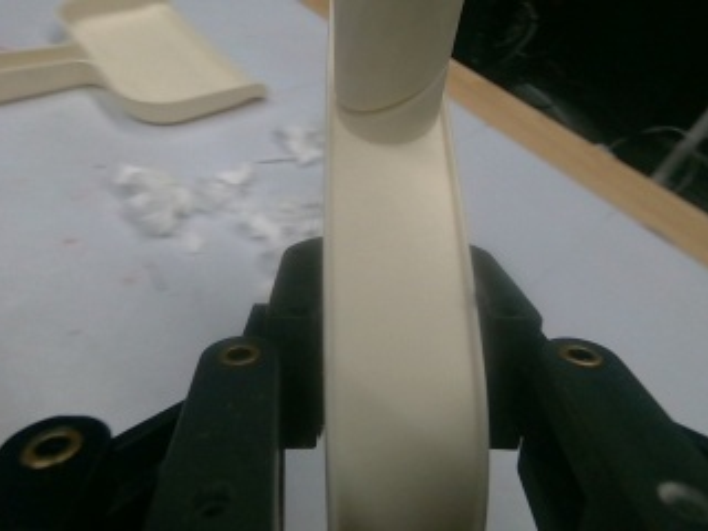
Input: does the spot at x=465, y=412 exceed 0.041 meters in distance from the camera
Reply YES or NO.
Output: YES
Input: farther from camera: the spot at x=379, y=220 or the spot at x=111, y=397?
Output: The spot at x=111, y=397
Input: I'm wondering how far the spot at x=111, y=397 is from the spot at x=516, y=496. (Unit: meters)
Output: 0.180 meters
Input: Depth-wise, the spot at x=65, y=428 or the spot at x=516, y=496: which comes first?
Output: The spot at x=65, y=428
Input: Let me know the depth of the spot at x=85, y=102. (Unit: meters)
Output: 0.333 meters
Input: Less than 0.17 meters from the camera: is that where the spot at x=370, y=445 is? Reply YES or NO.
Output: YES
